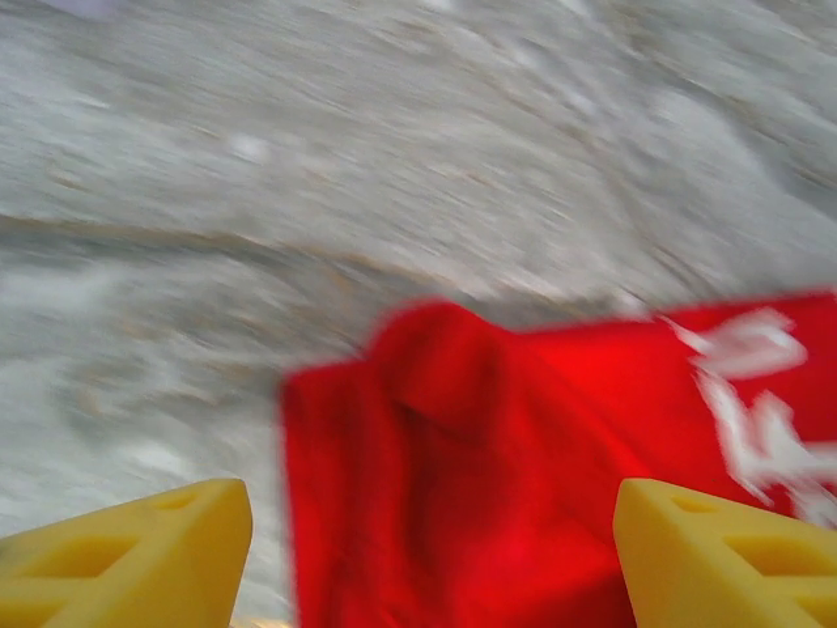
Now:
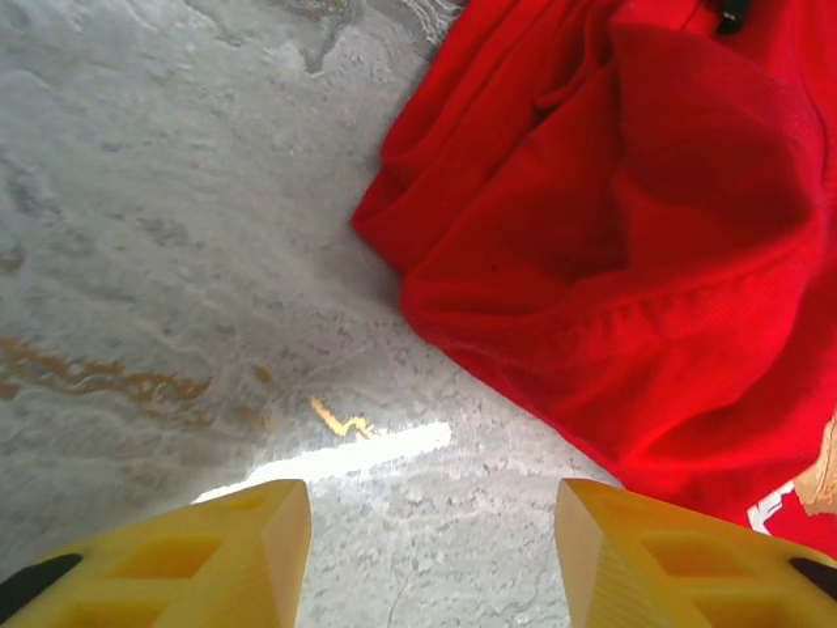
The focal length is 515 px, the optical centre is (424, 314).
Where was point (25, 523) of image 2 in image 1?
out of view
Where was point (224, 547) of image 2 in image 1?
on the gripper
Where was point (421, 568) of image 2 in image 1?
out of view
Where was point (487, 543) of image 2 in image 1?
out of view
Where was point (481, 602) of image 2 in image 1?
out of view
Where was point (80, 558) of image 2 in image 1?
on the gripper
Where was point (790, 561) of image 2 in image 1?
on the gripper
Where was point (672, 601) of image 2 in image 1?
on the gripper
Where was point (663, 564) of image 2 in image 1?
on the gripper
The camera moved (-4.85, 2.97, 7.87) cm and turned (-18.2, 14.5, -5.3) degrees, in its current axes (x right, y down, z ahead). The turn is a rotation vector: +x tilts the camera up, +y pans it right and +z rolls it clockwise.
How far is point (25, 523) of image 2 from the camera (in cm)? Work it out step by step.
Match in image 1: out of view, so can't triangulate
Estimated depth ≈ 8.6 cm
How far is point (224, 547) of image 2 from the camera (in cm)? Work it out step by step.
Match in image 1: it moves with the camera, so can't triangulate
Estimated depth ≈ 6.7 cm
